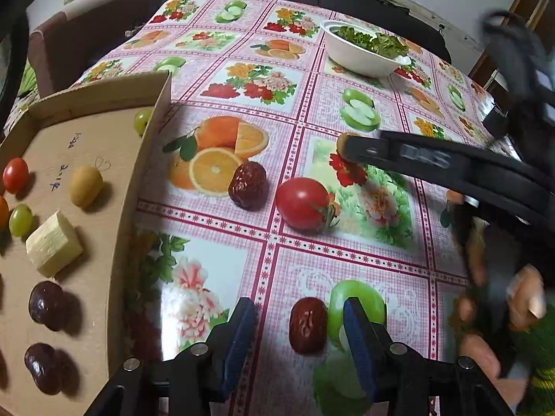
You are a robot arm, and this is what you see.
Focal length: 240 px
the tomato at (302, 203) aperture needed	30 millimeters
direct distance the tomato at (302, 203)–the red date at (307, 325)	66 millimeters
